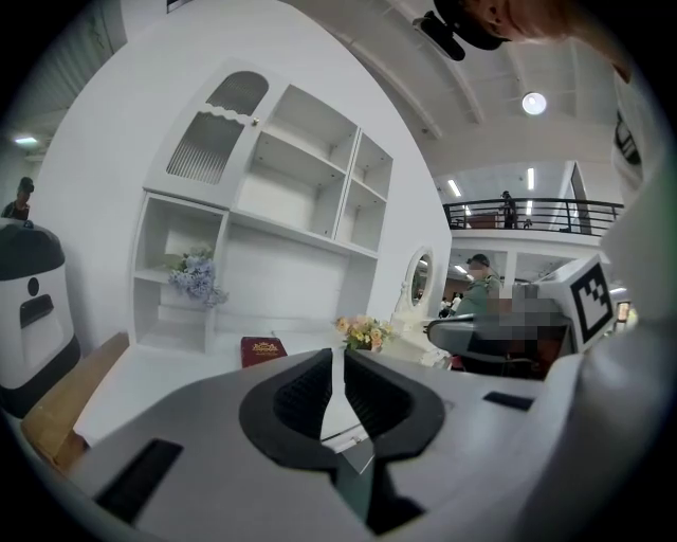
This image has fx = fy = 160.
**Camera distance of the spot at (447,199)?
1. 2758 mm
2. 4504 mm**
2

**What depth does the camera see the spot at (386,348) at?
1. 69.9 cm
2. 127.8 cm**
2

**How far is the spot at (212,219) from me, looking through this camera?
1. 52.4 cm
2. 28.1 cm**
1

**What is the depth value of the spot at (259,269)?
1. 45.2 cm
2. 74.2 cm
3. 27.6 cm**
2

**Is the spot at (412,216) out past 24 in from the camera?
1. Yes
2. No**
1

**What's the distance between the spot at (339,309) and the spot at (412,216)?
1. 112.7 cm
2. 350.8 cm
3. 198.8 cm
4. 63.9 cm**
1

